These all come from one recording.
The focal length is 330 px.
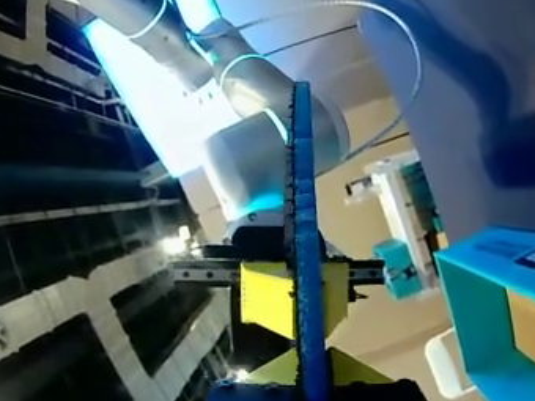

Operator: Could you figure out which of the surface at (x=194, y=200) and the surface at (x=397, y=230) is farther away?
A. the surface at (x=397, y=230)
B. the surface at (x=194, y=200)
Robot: B
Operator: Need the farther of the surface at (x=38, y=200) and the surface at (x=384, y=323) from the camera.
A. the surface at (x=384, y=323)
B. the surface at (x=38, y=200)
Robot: B
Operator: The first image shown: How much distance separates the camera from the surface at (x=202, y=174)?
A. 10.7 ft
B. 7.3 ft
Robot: B
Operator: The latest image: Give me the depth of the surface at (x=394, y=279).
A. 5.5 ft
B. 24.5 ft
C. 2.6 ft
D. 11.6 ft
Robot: A
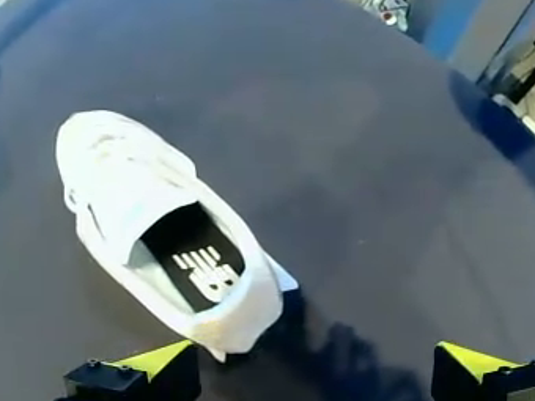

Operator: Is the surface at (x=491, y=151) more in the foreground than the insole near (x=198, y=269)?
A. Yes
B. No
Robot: B
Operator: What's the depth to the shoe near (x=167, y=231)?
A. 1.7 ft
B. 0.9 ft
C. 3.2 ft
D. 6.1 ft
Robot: B
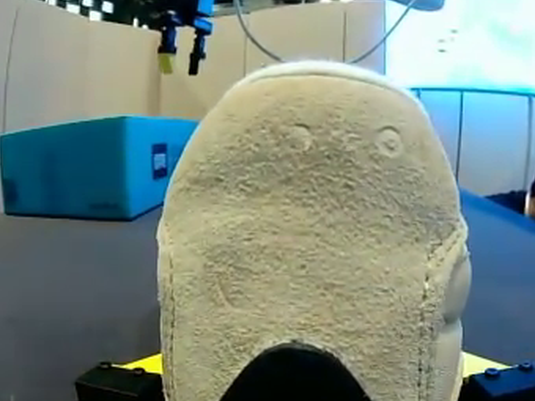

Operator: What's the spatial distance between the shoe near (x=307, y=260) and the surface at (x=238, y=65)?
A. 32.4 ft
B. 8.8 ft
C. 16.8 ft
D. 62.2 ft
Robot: B
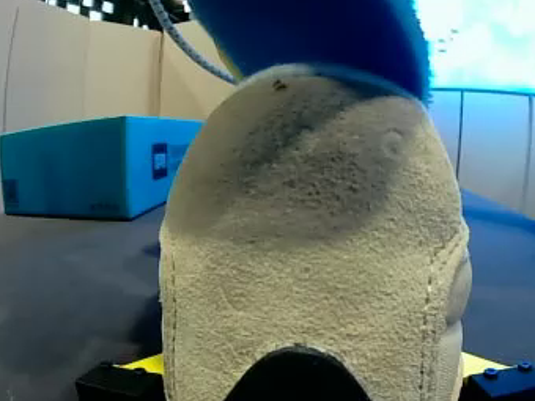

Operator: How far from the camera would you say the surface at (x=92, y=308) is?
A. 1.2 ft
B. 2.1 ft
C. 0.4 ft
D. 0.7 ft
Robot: D
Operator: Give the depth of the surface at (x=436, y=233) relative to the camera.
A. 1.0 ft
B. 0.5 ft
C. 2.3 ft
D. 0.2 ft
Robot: D
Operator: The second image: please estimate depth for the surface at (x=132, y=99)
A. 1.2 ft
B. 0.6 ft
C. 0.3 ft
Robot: A
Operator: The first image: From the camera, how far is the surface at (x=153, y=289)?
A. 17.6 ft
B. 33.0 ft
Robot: A
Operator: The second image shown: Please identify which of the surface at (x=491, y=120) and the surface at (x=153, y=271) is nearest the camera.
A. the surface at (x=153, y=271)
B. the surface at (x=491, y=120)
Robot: A
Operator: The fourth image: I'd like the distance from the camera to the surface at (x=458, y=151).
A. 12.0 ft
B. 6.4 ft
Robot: B
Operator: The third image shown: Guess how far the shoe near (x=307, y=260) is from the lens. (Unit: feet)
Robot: 0.2 ft
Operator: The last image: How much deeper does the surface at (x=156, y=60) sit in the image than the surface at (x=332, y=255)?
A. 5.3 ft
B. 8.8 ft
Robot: B
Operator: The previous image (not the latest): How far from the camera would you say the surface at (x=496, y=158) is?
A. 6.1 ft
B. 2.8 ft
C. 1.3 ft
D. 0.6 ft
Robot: A
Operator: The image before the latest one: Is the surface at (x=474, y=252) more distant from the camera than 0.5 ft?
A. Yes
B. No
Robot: A
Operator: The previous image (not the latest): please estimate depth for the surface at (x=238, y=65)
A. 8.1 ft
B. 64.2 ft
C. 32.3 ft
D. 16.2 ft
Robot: A
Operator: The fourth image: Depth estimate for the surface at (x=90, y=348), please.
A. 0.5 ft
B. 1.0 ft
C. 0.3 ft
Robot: A
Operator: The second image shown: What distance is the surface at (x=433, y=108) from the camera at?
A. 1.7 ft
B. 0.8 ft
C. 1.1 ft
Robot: C
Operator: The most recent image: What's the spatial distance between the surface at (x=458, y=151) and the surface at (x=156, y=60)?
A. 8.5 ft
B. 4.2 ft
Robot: A
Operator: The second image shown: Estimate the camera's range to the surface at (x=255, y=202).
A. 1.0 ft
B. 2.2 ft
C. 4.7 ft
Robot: A
